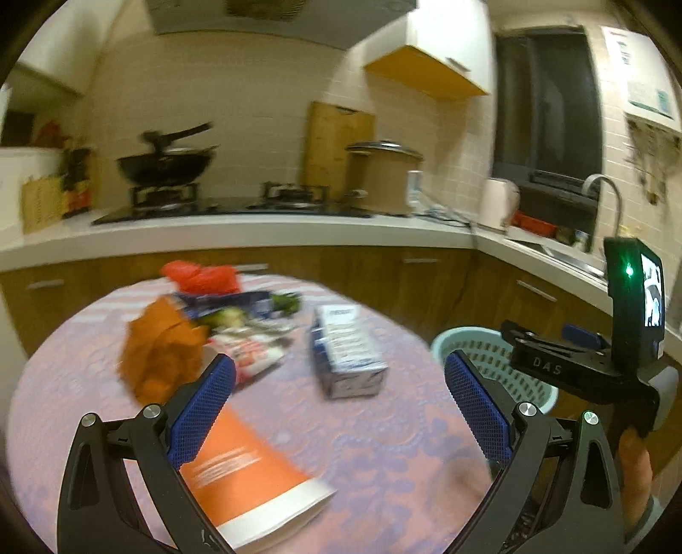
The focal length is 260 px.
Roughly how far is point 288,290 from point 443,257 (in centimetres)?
51.4

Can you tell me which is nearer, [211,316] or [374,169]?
[211,316]

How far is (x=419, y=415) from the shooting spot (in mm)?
237

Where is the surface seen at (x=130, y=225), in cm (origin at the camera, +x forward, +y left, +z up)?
(37.6, 41.0, 11.2)

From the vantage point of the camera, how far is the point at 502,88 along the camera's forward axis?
1079mm

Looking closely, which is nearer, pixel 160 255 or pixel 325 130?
pixel 160 255

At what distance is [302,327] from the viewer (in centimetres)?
35.8

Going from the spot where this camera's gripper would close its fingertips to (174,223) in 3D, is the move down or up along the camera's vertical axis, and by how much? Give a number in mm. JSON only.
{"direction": "up", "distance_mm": 148}

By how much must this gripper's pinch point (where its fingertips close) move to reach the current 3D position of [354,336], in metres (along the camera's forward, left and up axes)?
(0.172, -0.016, -0.028)

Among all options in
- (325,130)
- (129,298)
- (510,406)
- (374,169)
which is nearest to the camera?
(510,406)

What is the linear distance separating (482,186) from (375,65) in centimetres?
86.4

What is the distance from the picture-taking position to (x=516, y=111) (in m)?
1.05

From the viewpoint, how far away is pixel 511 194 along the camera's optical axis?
34.53 inches

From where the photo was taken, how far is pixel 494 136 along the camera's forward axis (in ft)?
4.05

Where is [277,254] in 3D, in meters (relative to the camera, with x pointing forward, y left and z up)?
(0.526, 0.131, 0.060)

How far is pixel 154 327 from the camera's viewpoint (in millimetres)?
185

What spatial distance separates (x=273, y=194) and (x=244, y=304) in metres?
0.58

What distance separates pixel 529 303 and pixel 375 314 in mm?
540

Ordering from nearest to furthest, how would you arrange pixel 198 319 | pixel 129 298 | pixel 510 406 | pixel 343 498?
pixel 510 406
pixel 343 498
pixel 198 319
pixel 129 298

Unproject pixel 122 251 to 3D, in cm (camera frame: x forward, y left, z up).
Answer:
(36.4, 41.2, 6.0)

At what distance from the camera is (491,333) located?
50.2 cm

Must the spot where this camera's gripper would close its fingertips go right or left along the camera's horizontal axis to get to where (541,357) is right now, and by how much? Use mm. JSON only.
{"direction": "right", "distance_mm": 128}

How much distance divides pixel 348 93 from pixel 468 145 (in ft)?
2.19

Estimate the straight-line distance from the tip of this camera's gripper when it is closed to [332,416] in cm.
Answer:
13.5

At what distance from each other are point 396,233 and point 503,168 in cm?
111.7

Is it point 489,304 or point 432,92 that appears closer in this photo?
point 489,304

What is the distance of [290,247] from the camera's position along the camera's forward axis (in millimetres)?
533
